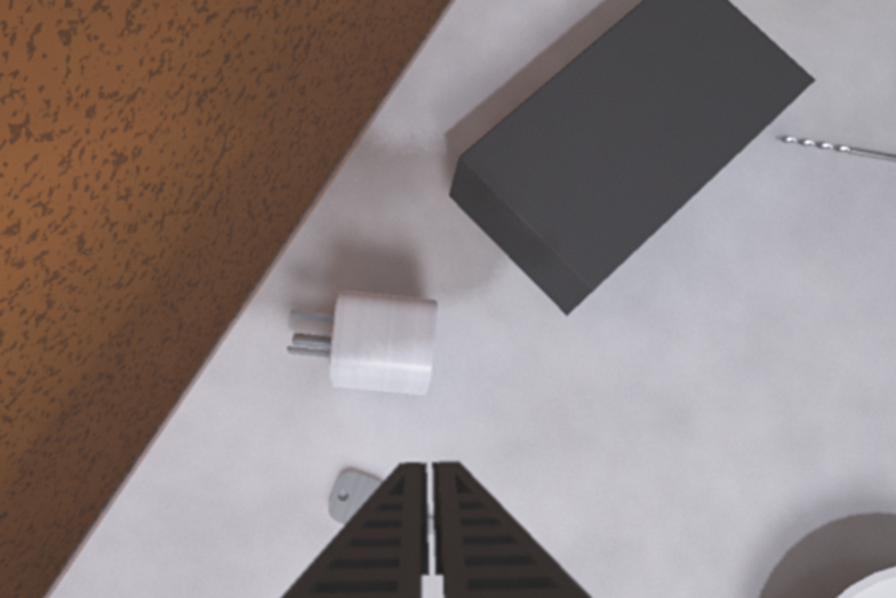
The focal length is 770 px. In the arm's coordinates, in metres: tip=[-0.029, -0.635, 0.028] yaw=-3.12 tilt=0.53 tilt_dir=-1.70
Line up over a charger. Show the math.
Charger: at (375, 341)
Where the gripper would land: (402, 497)
Gap right in the image ~ -0.010 m
Gap up in the image ~ 0.050 m
Image right, in the arm's axes = (cos(yaw), sin(yaw)) = (cos(-3.12), sin(-3.12)) = (-1.000, -0.022)
Image up, in the arm's axes = (-sin(yaw), cos(yaw)) = (0.022, -1.000)
Move = gap right * image right + gap up * image up = -0.010 * (-1.000, -0.022) + 0.050 * (0.022, -1.000) = (0.011, -0.050) m
Goal = tip + move = (-0.029, -0.635) + (0.011, -0.050) = (-0.018, -0.685) m
Length of the move = sqrt(0.011**2 + (-0.050)**2) = 0.051 m
Lined up before the move (within 0.02 m)? 0.051 >= 0.02, so no
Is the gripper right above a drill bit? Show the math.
Drill bit: at (849, 149)
Where the gripper would land: (402, 497)
Gap right in the image ~ 0.189 m
Gap up in the image ~ 0.138 m
Image right, in the arm's axes = (cos(yaw), sin(yaw)) = (cos(-3.12), sin(-3.12)) = (-1.000, -0.022)
Image up, in the arm's axes = (-sin(yaw), cos(yaw)) = (0.022, -1.000)
Move = gap right * image right + gap up * image up = 0.189 * (-1.000, -0.022) + 0.138 * (0.022, -1.000) = (-0.186, -0.142) m
Goal = tip + move = (-0.029, -0.635) + (-0.186, -0.142) = (-0.215, -0.777) m
Length of the move = sqrt((-0.186)**2 + (-0.142)**2) = 0.234 m
Lined up (within 0.02 m)? 0.234 >= 0.02, so no
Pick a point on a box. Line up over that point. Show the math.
Box: at (625, 137)
Where the gripper would land: (402, 497)
Gap right in the image ~ 0.082 m
Gap up in the image ~ 0.124 m
Image right, in the arm's axes = (cos(yaw), sin(yaw)) = (cos(-3.12), sin(-3.12)) = (-1.000, -0.022)
Image up, in the arm's axes = (-sin(yaw), cos(yaw)) = (0.022, -1.000)
Move = gap right * image right + gap up * image up = 0.082 * (-1.000, -0.022) + 0.124 * (0.022, -1.000) = (-0.079, -0.126) m
Goal = tip + move = (-0.029, -0.635) + (-0.079, -0.126) = (-0.108, -0.761) m
Length of the move = sqrt((-0.079)**2 + (-0.126)**2) = 0.149 m
Lined up before the move (within 0.02 m)? 0.149 >= 0.02, so no
